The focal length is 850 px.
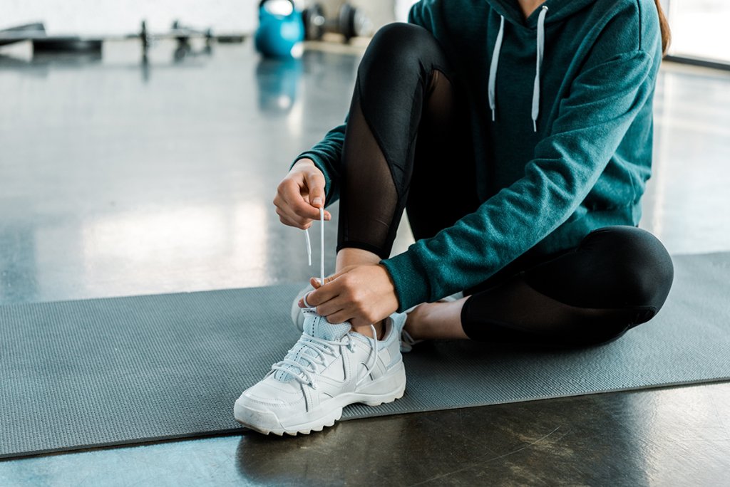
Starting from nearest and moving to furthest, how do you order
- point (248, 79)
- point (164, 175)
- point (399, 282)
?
point (399, 282)
point (164, 175)
point (248, 79)

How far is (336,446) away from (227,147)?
2019 millimetres

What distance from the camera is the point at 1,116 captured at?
3.30 metres

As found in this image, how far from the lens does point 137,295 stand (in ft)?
5.11

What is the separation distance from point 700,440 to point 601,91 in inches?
18.1

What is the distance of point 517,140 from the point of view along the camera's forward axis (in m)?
1.29

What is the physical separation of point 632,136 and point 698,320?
400 mm

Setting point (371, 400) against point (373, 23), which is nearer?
point (371, 400)

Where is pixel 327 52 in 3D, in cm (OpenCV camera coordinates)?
(-27, -139, 618)

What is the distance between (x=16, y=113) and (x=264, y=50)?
2557 millimetres

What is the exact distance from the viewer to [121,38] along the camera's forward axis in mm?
6441

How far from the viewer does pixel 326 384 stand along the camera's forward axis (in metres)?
1.07

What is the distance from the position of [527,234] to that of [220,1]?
20.3ft

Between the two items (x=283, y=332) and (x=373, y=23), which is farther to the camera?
(x=373, y=23)

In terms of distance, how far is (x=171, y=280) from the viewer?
166cm

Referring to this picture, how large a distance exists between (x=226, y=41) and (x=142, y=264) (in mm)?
5241

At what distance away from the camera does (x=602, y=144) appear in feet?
3.59

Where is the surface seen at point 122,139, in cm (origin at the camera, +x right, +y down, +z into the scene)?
(-85, -37, 300)

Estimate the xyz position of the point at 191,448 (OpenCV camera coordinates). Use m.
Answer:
(-0.21, 0.25, 1.02)

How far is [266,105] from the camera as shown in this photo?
12.4 ft

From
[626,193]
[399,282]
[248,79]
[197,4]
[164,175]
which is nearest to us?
[399,282]

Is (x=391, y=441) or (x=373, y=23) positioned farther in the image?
(x=373, y=23)

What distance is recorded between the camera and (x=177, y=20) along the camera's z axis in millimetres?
6461
